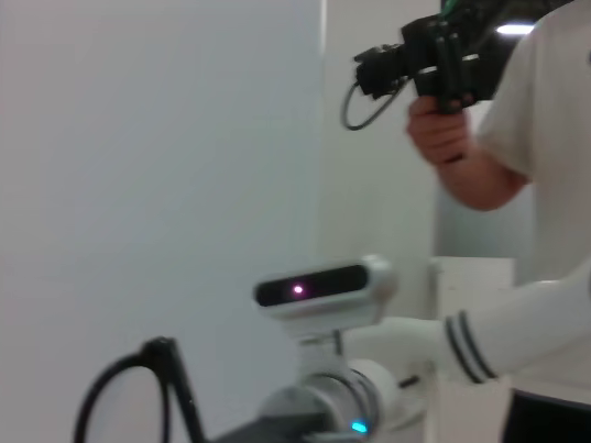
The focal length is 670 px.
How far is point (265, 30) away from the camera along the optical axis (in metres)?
0.787

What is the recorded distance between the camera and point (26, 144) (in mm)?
788

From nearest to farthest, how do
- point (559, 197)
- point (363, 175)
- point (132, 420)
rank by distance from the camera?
point (132, 420) → point (559, 197) → point (363, 175)

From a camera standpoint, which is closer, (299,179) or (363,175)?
(299,179)

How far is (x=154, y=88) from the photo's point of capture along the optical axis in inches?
31.02

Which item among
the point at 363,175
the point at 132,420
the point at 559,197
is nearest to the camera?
the point at 132,420

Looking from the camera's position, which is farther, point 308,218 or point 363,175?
point 363,175

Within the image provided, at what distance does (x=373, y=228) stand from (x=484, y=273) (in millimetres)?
315

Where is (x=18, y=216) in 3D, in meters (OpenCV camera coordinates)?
(-0.324, -0.006, 0.782)

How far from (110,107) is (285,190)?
0.748 feet

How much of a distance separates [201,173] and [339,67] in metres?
1.136

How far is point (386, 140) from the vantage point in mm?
1922

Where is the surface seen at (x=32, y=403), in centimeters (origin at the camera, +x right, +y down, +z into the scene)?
(-30.4, 21.1, 76.8)

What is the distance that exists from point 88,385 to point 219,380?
0.495 ft

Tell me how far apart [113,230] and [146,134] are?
0.389 ft

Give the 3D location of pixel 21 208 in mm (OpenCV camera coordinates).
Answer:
(-320, -15, 782)

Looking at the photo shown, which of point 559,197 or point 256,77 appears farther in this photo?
point 559,197

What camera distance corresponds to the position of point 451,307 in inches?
71.22

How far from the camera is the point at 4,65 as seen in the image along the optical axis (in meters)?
0.796

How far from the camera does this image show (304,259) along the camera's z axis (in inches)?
30.24

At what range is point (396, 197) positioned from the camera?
6.247 feet

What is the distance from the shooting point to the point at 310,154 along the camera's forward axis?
77.5cm

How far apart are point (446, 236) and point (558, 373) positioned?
5.736 feet
